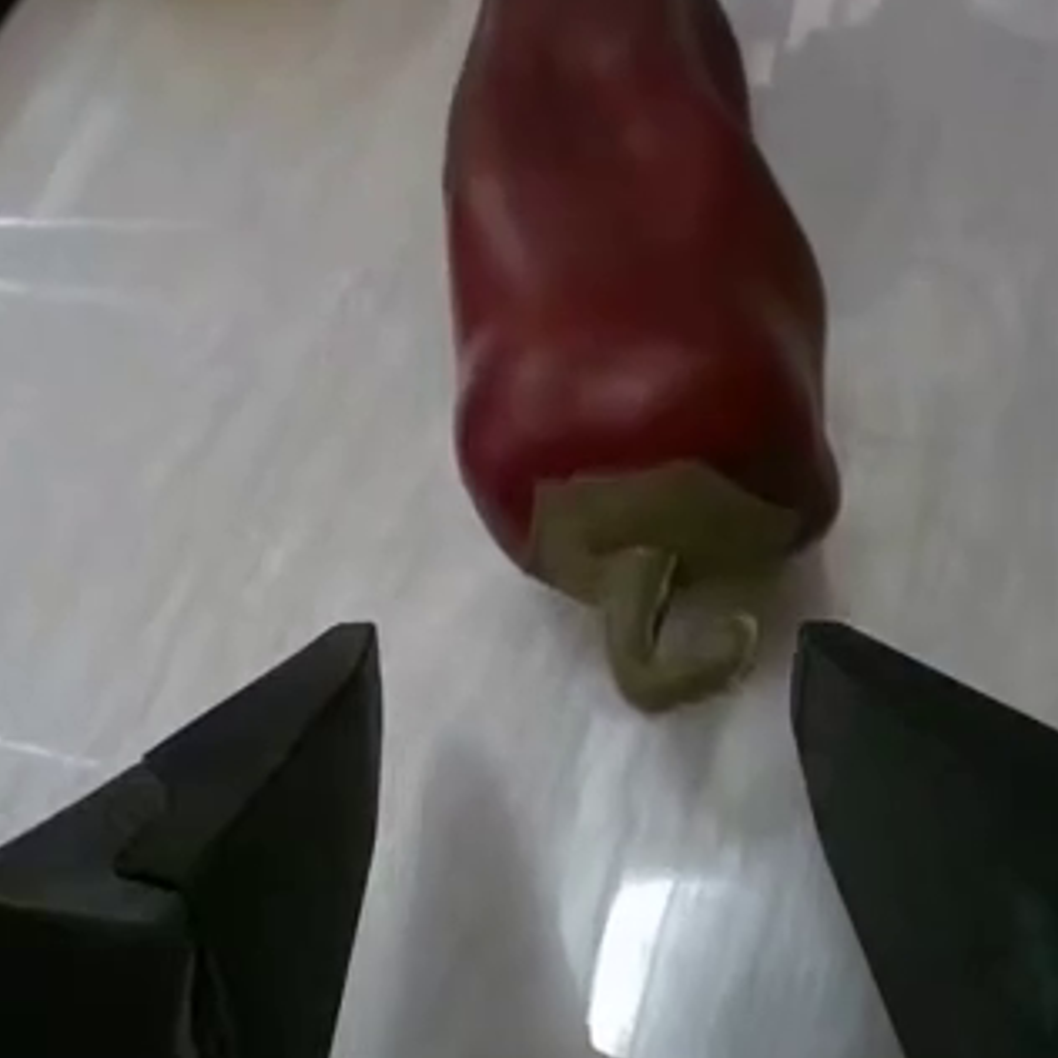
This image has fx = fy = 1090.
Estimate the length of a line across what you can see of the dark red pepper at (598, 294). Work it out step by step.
Real span ≈ 3.9 cm
Edge pixels: (455, 306), (818, 277)
Apparent span = √((818 - 455)² + (306 - 277)²) = 364 px
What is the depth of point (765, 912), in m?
0.11
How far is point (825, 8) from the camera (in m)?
0.17
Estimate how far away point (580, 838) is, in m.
0.12
